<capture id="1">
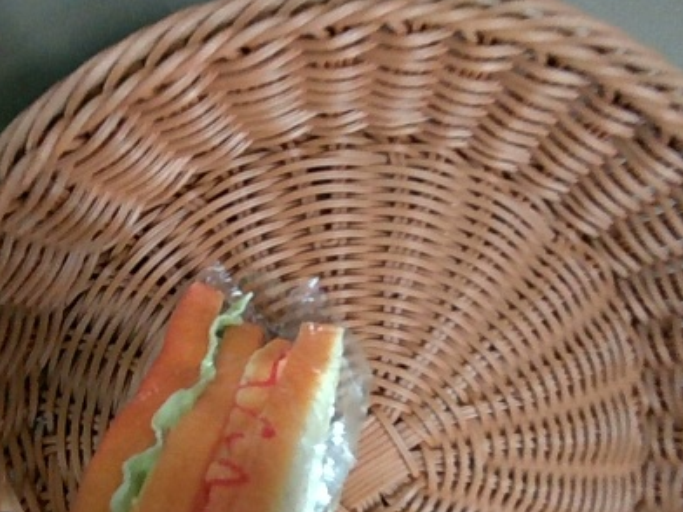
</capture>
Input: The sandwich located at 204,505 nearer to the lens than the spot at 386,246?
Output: yes
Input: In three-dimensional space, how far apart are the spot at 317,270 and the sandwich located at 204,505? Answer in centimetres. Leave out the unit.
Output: 10.4
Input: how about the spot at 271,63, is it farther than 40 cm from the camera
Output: no
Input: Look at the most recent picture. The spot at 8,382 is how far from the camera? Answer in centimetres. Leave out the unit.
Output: 20.0
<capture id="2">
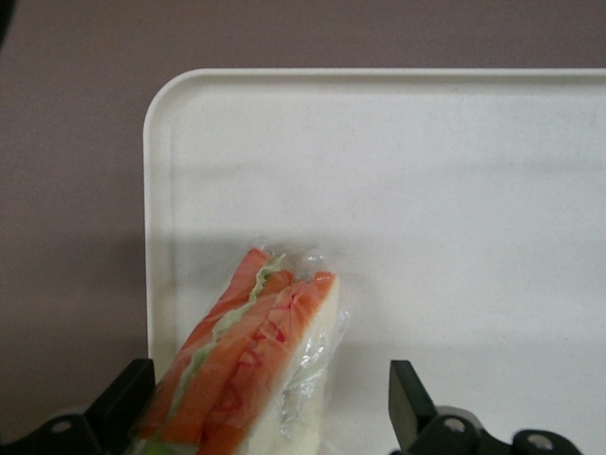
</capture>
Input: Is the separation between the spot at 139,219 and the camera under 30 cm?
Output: yes
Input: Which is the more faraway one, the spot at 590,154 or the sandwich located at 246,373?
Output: spot at 590,154
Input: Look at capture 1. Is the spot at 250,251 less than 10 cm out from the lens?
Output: no
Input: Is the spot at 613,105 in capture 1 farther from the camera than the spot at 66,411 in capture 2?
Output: no
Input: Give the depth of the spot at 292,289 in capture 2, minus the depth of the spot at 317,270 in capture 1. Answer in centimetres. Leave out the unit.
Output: -4.2
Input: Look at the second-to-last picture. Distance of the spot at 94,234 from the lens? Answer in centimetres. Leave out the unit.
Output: 20.9
